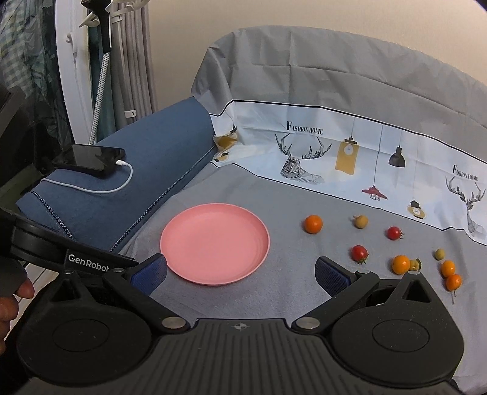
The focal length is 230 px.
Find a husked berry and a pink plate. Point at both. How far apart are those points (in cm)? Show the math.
Husked berry: at (414, 264), depth: about 35.2 cm
Pink plate: at (214, 242), depth: about 42.7 cm
Gap across the image: about 40.3 cm
Depth gap = 42.7 - 35.2 = 7.5 cm
Straight-line distance = sqrt(gap across the image^2 + depth gap^2) = sqrt(40.3^2 + 7.5^2) = 41.0 cm
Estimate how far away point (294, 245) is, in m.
0.435
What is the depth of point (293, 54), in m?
0.580
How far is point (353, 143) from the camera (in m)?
0.622
